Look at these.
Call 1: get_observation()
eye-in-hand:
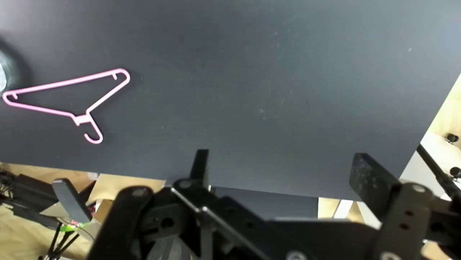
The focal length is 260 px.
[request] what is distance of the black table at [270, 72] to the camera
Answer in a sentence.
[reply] The depth is 642 millimeters.
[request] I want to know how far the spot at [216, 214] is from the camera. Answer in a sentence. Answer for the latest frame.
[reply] The camera is 89 millimeters from the spot at [216, 214].
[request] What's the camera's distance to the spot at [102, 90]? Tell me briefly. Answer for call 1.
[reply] 703 millimeters or so.
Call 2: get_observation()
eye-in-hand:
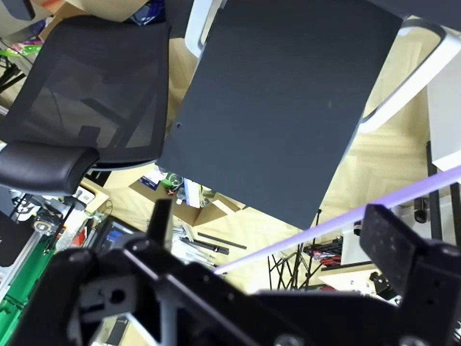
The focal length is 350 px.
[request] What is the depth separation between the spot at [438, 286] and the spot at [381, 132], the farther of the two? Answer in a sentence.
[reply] I'd say 1789 millimeters.
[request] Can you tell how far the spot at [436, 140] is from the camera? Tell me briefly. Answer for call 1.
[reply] 1446 millimeters, roughly.
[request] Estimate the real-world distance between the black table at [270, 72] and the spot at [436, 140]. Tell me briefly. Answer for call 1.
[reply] Straight line: 1318 millimeters.
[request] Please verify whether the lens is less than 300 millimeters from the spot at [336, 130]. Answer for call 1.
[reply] No.
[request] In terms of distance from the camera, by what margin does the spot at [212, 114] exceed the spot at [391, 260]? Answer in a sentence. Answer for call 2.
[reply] The spot at [212, 114] sits 756 millimeters further back.
